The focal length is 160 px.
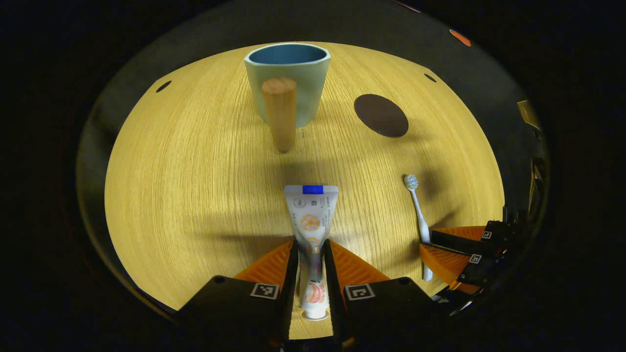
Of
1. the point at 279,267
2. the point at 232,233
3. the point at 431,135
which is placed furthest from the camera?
the point at 431,135

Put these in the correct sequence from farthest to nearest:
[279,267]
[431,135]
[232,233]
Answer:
[431,135] → [232,233] → [279,267]

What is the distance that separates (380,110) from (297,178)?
174 millimetres

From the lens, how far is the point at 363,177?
0.560 feet

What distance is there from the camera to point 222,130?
6.72 inches

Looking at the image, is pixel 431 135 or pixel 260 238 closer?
pixel 260 238

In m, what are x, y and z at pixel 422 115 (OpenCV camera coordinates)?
(0.214, -0.139, 0.221)

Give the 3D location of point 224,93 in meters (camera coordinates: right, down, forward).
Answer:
(-0.142, -0.157, 0.189)

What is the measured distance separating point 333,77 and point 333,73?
0.054 ft

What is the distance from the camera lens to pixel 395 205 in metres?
0.166

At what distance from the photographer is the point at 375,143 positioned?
185 millimetres

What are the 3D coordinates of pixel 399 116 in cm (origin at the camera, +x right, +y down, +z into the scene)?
(14.3, -11.4, 20.5)

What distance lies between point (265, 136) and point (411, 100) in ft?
0.936

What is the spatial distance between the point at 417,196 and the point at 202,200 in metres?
0.266

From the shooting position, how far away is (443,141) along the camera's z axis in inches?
8.28

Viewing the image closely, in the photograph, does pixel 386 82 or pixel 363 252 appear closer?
pixel 363 252

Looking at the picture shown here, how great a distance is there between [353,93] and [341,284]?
270mm

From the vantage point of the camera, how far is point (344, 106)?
0.197m

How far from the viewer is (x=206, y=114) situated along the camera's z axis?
0.176 metres

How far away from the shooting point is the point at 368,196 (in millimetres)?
166

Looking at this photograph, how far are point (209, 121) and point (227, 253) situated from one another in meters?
0.195

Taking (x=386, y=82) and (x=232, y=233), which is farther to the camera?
(x=386, y=82)

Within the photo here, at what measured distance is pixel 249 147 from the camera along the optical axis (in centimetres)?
16.7
